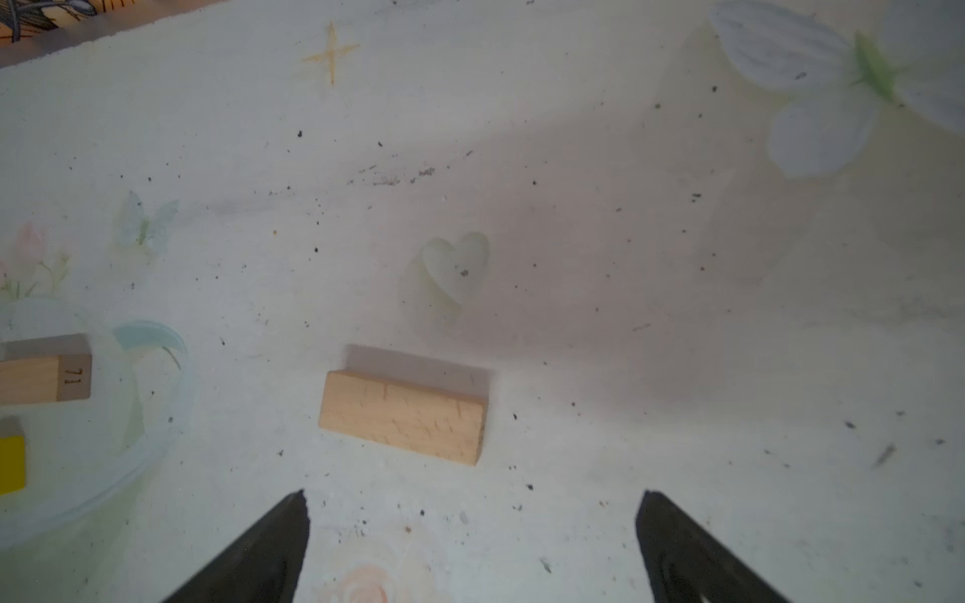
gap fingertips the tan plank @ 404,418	0.062 meters
